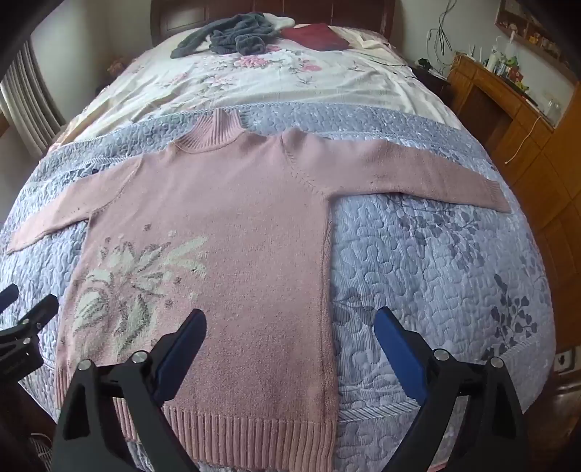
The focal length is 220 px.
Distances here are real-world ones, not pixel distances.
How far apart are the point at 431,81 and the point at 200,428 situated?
6.852 ft

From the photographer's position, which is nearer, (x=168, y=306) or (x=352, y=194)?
(x=168, y=306)

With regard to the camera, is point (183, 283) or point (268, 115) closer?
point (183, 283)

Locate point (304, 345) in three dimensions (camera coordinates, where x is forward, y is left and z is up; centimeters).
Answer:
(23.0, -1.5, -10.8)

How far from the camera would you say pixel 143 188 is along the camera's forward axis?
0.358 meters

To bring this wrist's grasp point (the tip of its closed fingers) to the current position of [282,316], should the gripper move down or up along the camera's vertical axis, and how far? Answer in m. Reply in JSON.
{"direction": "down", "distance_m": 0.042}

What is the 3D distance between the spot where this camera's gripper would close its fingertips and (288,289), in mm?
131

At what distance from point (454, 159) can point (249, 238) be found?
496 millimetres

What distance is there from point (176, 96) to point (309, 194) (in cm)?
63.2

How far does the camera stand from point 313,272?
0.872 feet

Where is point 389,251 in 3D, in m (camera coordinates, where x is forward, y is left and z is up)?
(0.287, -0.136, -0.006)

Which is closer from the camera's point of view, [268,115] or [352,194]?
[352,194]

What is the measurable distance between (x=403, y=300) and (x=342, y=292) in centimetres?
8.4

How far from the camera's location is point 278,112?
0.479 metres

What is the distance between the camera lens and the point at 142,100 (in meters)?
0.539

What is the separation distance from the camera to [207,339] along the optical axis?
0.231 meters

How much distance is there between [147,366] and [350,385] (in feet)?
0.757

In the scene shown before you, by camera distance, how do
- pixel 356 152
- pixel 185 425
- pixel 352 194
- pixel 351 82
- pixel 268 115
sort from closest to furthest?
pixel 185 425 → pixel 352 194 → pixel 356 152 → pixel 268 115 → pixel 351 82

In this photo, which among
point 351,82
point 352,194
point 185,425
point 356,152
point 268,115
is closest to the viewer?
point 185,425

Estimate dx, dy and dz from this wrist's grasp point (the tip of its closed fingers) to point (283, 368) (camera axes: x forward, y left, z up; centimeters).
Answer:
(9.1, 1.0, -9.7)

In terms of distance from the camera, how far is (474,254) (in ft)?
0.910

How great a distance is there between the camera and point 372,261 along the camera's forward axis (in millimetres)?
279

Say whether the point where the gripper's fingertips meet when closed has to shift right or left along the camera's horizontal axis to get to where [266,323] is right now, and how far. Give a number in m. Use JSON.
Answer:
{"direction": "left", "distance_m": 0.029}

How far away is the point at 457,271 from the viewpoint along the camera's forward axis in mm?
266

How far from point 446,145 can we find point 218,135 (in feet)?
1.818

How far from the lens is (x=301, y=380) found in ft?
0.702

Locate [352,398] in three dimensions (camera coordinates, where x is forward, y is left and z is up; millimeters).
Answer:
(211, -72, -178)
